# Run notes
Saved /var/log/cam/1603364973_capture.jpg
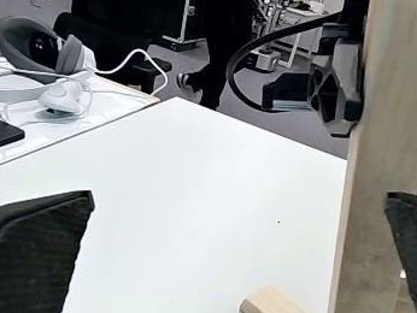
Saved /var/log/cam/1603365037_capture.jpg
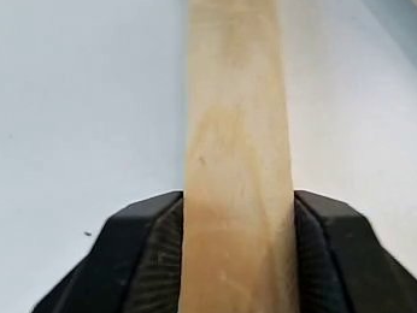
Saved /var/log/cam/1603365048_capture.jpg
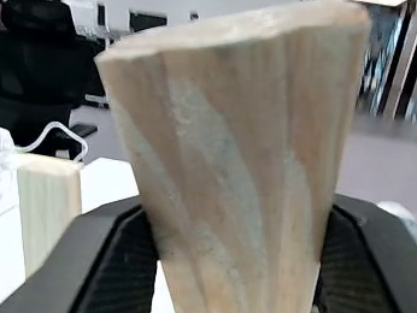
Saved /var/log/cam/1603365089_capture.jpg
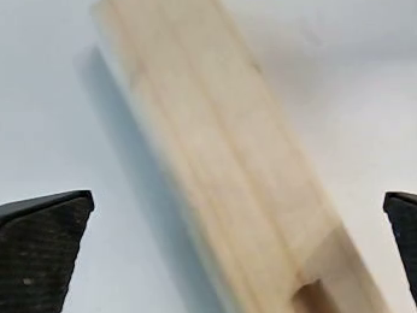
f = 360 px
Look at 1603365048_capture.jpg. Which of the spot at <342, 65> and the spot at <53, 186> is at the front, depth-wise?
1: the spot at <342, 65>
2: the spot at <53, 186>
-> 1: the spot at <342, 65>
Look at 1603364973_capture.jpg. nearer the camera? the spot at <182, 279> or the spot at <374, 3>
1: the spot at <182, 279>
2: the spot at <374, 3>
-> 2: the spot at <374, 3>
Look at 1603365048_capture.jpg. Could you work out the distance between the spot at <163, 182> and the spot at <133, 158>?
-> 0.8 cm
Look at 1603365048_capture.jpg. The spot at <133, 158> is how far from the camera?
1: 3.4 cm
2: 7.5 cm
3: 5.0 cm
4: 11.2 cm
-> 2: 7.5 cm
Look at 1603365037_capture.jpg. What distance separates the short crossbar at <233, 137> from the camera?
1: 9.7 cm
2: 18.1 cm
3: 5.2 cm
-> 1: 9.7 cm
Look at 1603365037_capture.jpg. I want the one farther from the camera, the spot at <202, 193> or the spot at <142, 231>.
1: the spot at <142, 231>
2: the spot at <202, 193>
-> 2: the spot at <202, 193>
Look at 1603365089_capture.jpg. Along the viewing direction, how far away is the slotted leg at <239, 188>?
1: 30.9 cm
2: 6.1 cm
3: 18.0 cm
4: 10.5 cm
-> 4: 10.5 cm
